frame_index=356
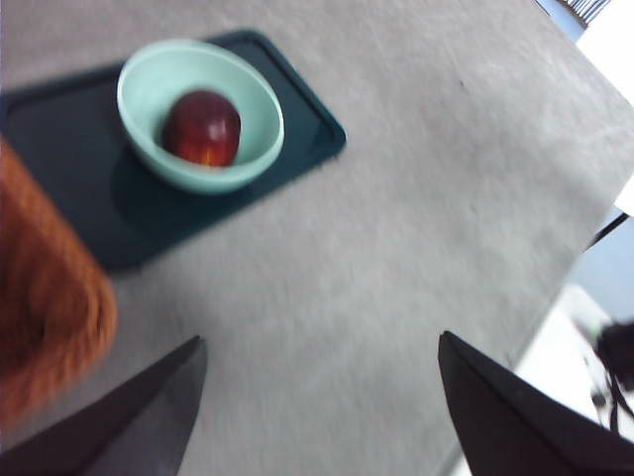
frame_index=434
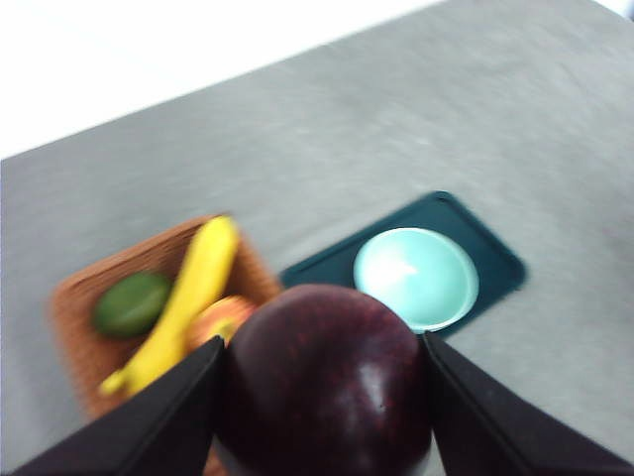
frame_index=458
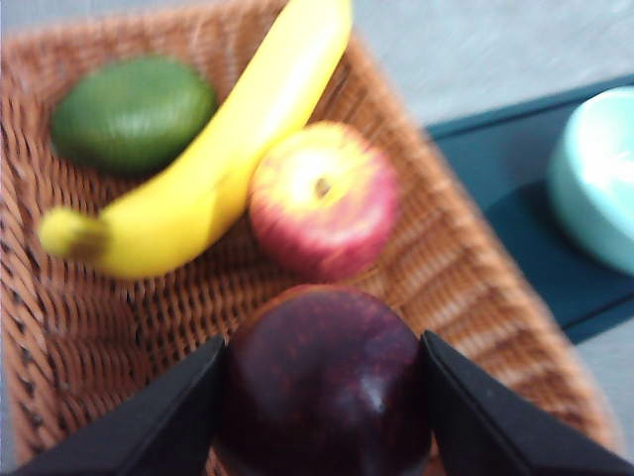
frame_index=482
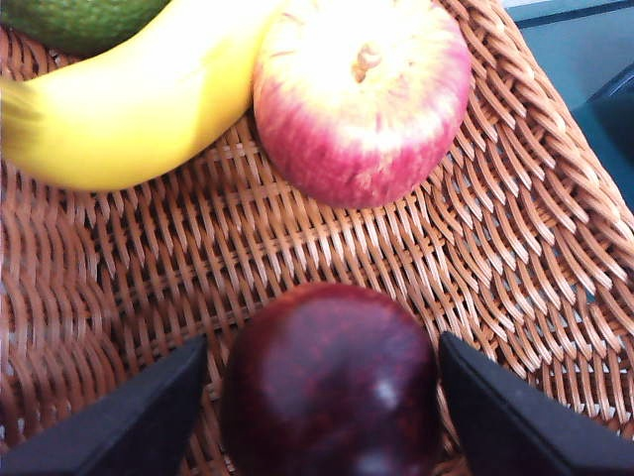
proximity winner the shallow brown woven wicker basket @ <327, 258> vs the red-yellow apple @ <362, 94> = the red-yellow apple
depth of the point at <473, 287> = 178 mm
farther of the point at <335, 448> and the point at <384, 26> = the point at <384, 26>
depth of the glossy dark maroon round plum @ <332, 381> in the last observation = 101 mm
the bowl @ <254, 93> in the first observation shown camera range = 378 mm
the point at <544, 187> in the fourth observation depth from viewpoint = 152 mm
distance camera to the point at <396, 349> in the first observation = 379 mm
